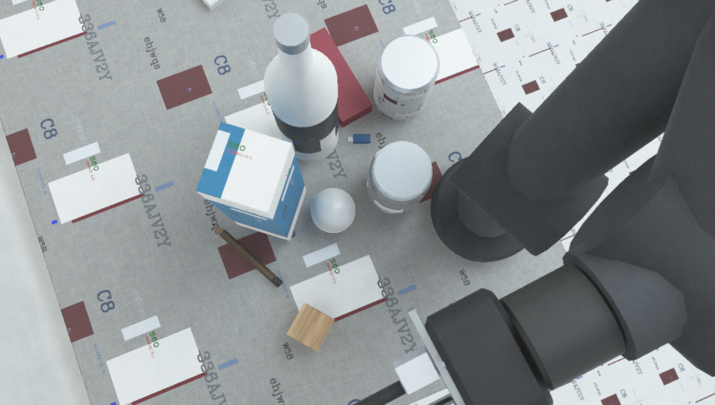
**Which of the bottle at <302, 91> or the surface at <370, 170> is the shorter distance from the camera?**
bottle at <302, 91>

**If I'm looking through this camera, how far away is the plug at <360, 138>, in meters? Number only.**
0.787

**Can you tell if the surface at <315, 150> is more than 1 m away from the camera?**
no

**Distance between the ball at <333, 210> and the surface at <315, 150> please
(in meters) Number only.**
0.080

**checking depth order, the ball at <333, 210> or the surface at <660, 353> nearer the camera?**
ball at <333, 210>

